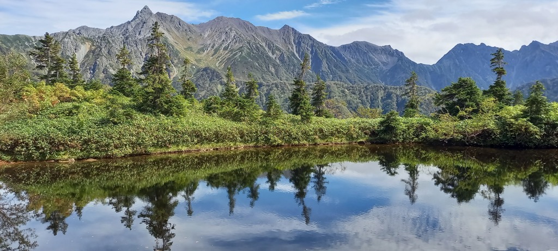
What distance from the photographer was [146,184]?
21.5m

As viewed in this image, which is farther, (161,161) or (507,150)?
(507,150)

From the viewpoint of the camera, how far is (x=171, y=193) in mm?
19656

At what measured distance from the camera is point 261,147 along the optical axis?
38750mm

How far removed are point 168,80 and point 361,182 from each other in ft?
81.6

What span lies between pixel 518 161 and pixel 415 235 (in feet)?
77.7

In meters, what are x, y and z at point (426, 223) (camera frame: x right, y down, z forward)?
(7.21, 4.78, 15.19)

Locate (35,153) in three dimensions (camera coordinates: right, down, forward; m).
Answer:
(-20.78, 2.37, 26.62)

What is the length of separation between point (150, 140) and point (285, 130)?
53.4 feet

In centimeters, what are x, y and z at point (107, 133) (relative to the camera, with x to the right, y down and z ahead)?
(-1626, 72, 2948)

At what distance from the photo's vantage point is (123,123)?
31344 millimetres

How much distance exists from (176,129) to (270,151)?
10642mm

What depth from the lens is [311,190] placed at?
21078 millimetres

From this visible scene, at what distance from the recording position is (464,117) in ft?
147

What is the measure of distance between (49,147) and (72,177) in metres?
6.53

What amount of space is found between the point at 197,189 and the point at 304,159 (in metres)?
13.4

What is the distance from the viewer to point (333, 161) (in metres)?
30.7

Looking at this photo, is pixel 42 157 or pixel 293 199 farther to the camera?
pixel 42 157

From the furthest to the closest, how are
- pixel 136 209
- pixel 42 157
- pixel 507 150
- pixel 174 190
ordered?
pixel 507 150 → pixel 42 157 → pixel 174 190 → pixel 136 209

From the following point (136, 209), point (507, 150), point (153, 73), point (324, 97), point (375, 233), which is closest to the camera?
point (375, 233)

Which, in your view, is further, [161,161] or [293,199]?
[161,161]

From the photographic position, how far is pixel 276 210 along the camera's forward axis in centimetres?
1700

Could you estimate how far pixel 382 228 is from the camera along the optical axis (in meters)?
14.6
